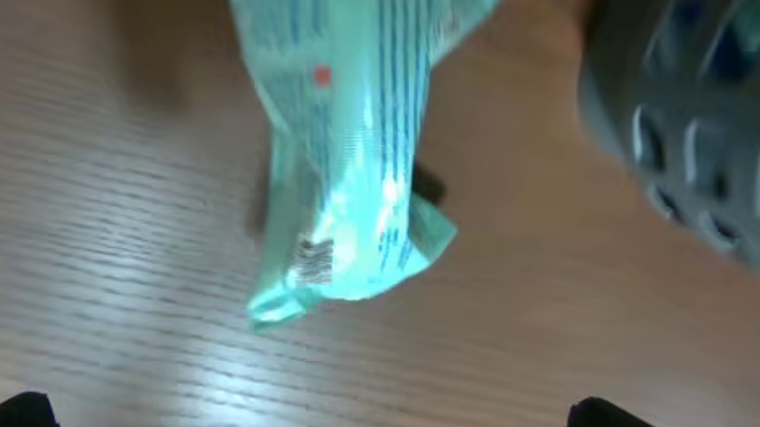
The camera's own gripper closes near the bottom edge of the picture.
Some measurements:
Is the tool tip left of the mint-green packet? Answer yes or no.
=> yes
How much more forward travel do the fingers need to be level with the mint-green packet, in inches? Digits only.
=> 3.0
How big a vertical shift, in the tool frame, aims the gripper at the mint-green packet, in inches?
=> up by 2.5
